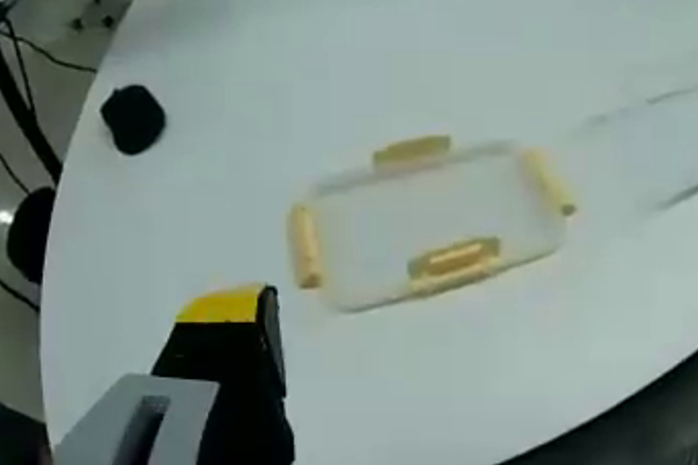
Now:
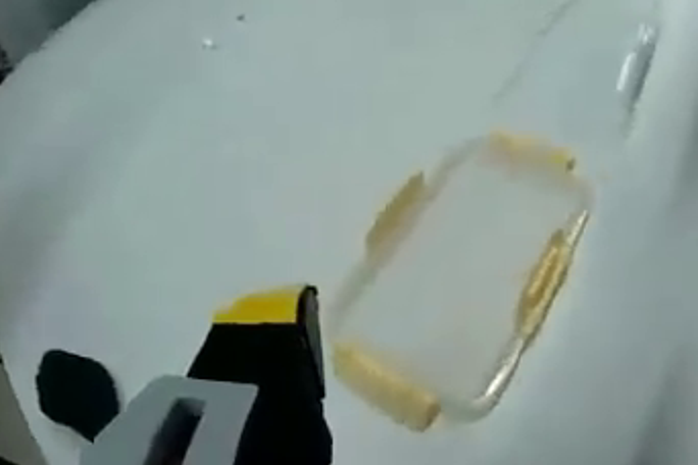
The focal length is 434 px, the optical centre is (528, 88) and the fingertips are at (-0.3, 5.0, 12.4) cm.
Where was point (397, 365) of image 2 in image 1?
[321, 242]
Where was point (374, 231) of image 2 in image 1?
[382, 153]
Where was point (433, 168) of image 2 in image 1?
[467, 143]
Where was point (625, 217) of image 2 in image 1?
[576, 277]
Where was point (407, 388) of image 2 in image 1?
[311, 256]
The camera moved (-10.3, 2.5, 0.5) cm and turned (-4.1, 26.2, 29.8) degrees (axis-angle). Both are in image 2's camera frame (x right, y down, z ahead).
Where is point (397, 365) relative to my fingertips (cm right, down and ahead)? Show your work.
In image 1: (321, 242)
Lens distortion: significant, but it mostly cancels in the depth
Without the rotation = (321, 242) rotated by (4.1, -26.2, -29.8) degrees = (166, 422)
Disparity in x = 166 - 397 = -231 px
Pixels from centre = 166 - 528 = -362 px
Depth = (focal length * move right - pixels from centre * move ahead) / disparity = (434 * (-10.3) - (-362) * 0.5) / (-231) = (-4470.2 - (-181)) / (-231) = -4289.2 / (-231) = 18.6 cm
Right of the camera ≈ -6.9 cm
Down from the camera ≈ 14.5 cm
Offset = (right, down, depth) - fingertips = (-6.9, 14.5, 18.6) - (-0.3, 5.0, 12.4) = (-6.6, 9.5, 6.2) cm
Would the fingertips close on that exact spot? no
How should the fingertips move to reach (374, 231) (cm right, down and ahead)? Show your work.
In image 1: (382, 153)
Lens distortion: significant, but it mostly cancels in the depth
Without the rotation = (382, 153) rotated by (4.1, -26.2, -29.8) degrees = (182, 278)
Disparity in x = 182 - 374 = -192 px
Pixels from centre = 182 - 528 = -346 px
Depth = (focal length * move right - pixels from centre * move ahead) / disparity = (434 * (-10.3) - (-346) * 0.5) / (-192) = (-4470.2 - (-173)) / (-192) = -4297.2 / (-192) = 22.4 cm
Right of the camera ≈ -8.7 cm
Down from the camera ≈ 8.1 cm
Offset = (right, down, depth) - fingertips = (-8.7, 8.1, 22.4) - (-0.3, 5.0, 12.4) = (-8.4, 3.1, 10.0) cm
Would the fingertips close on that exact spot? no
